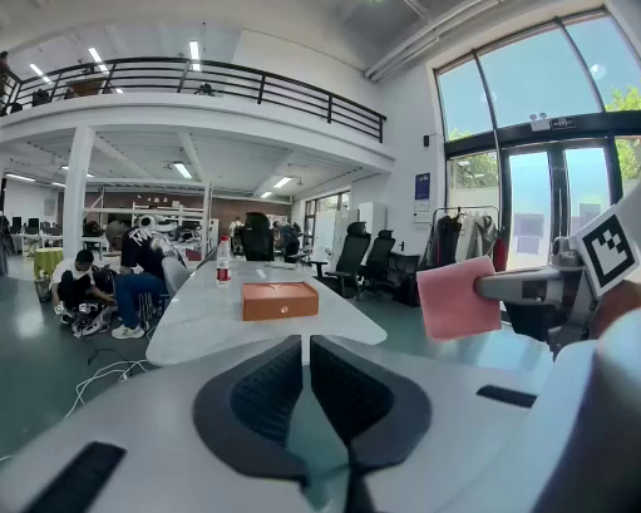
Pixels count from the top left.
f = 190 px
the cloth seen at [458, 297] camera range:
23 centimetres
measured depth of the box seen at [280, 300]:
56 centimetres
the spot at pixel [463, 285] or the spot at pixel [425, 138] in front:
the spot at pixel [463, 285]
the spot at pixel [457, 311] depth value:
23 centimetres
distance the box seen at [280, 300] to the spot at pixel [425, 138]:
374 centimetres
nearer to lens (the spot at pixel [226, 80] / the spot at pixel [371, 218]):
the spot at pixel [226, 80]
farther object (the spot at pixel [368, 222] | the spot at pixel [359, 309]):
the spot at pixel [368, 222]
